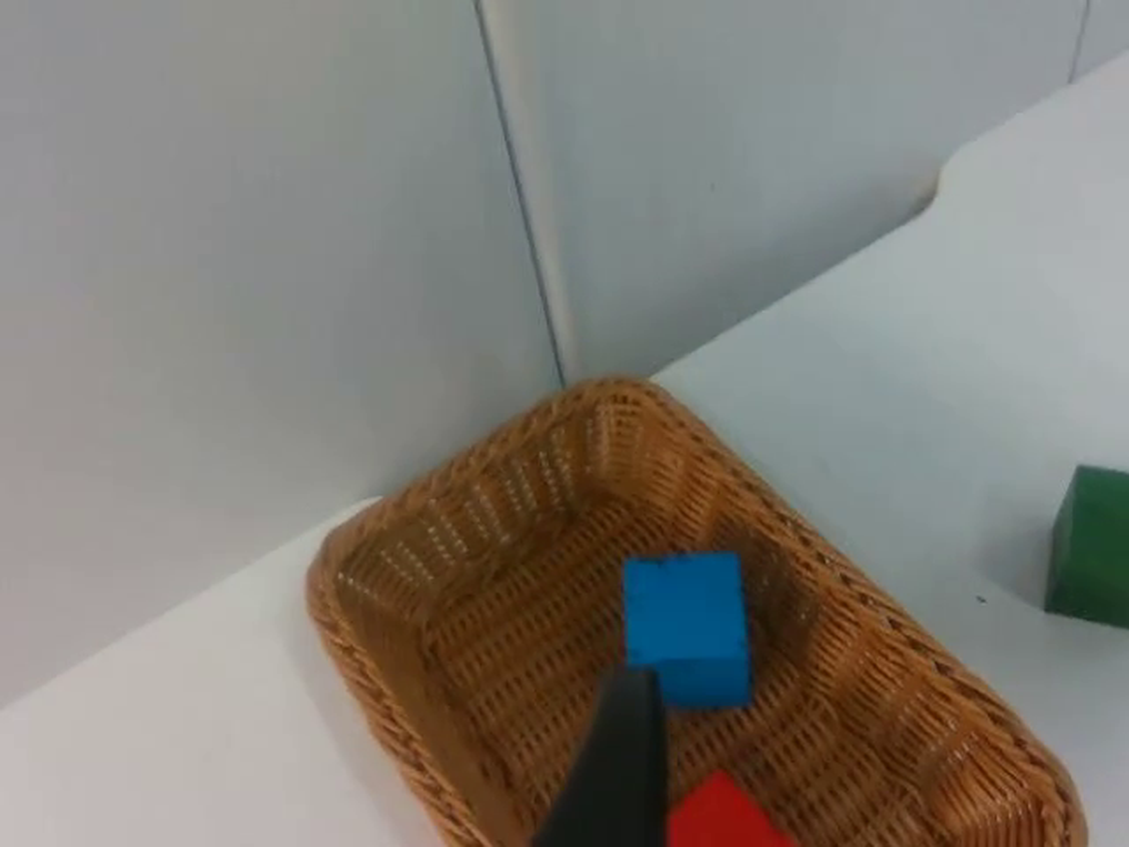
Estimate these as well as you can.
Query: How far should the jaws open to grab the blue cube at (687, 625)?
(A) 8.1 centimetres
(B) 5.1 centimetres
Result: B
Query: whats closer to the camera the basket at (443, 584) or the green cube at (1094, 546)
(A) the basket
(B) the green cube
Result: B
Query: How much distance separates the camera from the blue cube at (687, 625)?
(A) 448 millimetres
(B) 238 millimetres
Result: A
